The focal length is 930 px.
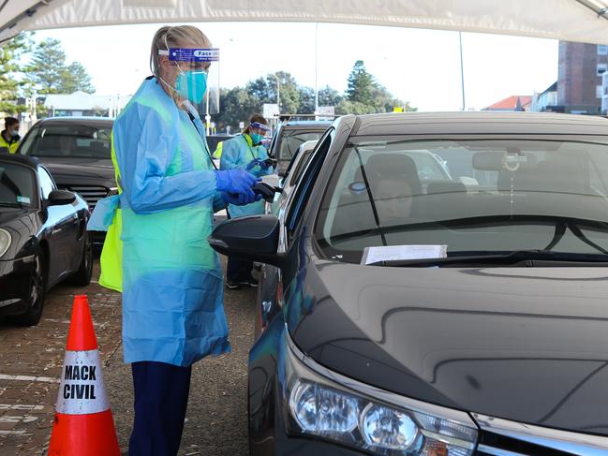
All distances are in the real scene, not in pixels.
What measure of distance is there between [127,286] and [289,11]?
8257 millimetres

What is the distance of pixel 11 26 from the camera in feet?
38.1

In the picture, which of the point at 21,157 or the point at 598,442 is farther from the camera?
the point at 21,157

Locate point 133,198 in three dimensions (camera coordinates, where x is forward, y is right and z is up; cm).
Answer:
(356, -65, 11)

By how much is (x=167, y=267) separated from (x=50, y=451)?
1.07 metres

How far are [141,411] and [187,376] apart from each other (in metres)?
0.23

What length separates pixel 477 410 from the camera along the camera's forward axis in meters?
2.15

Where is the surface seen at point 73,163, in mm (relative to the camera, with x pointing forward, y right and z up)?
(13053, -3236, 908)

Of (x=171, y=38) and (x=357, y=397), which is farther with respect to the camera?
(x=171, y=38)

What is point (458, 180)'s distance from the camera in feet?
12.3

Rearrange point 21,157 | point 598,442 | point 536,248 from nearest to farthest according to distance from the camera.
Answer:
point 598,442 → point 536,248 → point 21,157

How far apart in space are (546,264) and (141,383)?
65.8 inches

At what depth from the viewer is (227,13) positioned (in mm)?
11375

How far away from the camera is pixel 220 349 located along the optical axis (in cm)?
387

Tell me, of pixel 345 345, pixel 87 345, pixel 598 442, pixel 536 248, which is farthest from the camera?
pixel 87 345

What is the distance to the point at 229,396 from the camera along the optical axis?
5.72 metres

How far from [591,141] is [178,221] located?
1.72 meters

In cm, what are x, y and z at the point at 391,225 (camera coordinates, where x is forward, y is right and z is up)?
(342, 32, 1)

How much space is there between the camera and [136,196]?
140 inches

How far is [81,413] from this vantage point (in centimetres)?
399

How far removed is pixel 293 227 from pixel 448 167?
2.33 feet

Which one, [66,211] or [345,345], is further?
[66,211]

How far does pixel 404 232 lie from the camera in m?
3.36
